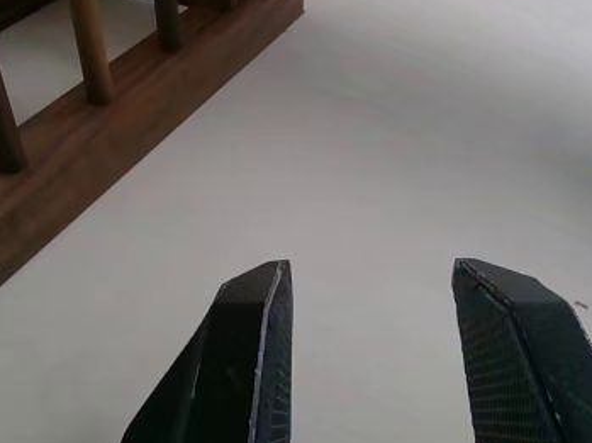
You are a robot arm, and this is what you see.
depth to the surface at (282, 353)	8.1 centimetres.
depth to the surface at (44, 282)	17.3 centimetres.
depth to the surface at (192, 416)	6.6 centimetres.
